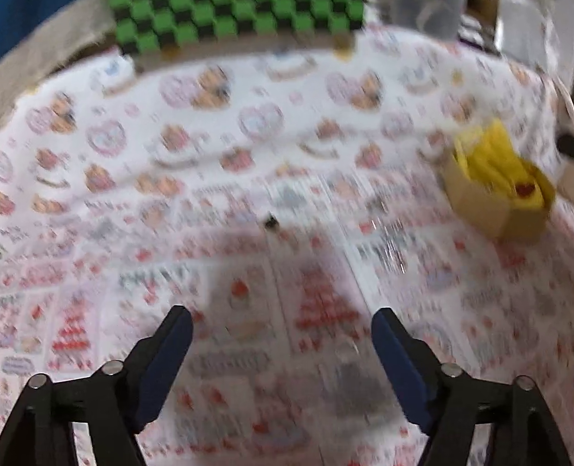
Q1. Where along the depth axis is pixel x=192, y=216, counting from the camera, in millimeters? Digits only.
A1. 231

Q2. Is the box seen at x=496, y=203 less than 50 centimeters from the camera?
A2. yes

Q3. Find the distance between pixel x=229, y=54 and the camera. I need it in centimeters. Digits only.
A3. 18.0

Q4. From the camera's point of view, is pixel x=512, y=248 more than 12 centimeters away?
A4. yes

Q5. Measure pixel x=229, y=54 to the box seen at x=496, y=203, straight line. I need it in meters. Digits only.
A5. 0.244

